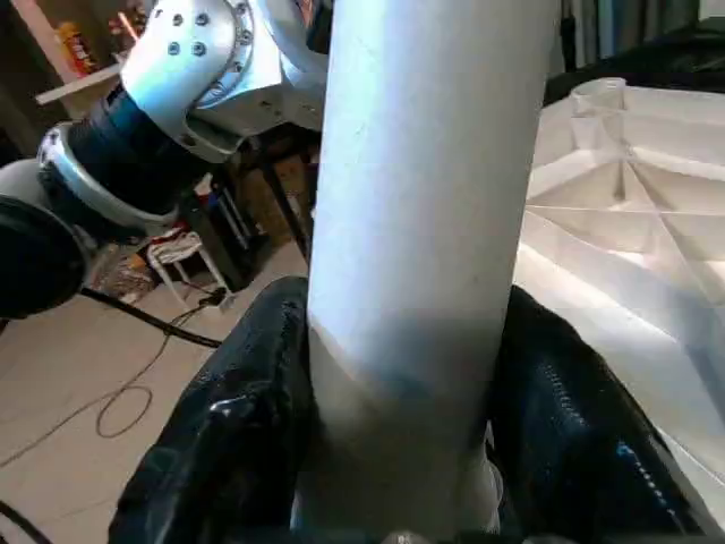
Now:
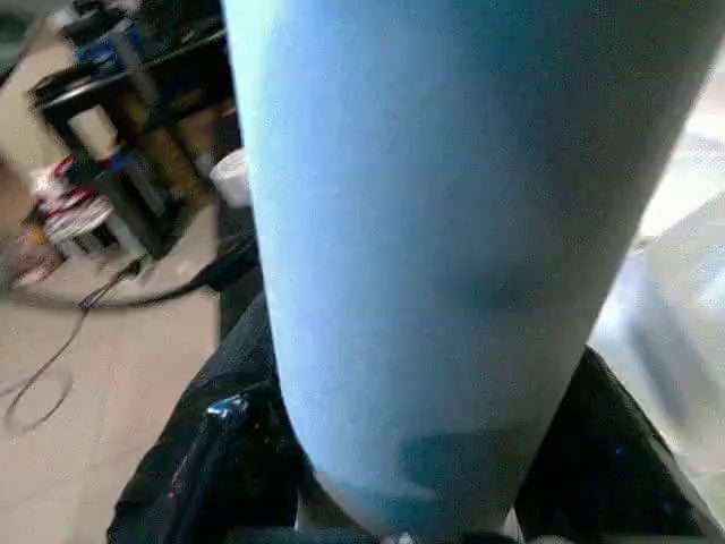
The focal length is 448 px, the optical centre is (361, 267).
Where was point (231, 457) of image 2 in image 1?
on the gripper
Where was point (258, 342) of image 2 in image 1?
on the gripper
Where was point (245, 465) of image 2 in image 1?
on the gripper
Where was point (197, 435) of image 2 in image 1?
on the gripper
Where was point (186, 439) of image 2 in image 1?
on the gripper
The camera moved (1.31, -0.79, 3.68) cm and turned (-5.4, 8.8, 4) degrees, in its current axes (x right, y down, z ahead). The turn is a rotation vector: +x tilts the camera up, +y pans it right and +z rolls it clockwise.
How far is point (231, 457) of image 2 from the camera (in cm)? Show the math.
In image 1: it moves with the camera, so can't triangulate
Estimated depth ~ 6.3 cm
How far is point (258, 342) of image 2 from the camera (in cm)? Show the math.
In image 1: it moves with the camera, so can't triangulate
Estimated depth ~ 7.8 cm
